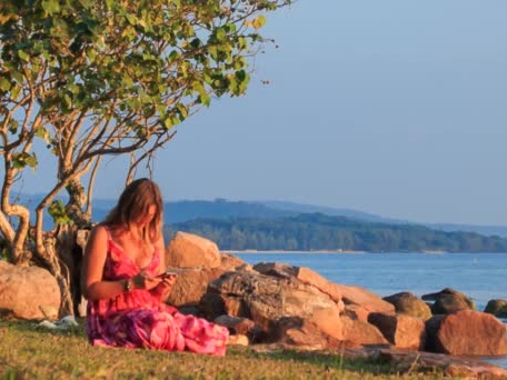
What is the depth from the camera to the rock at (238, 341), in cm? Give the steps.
Edges: (228, 339), (249, 340)
Real size across the view ≈ 30.4 cm
Apparent size = sqrt((249 - 228)^2 + (340 - 339)^2) = 21 px
Focal length ≈ 1150 px
Depth = focal length * real size / apparent size = 1150 * 30.4 / 21 = 1664.8 cm
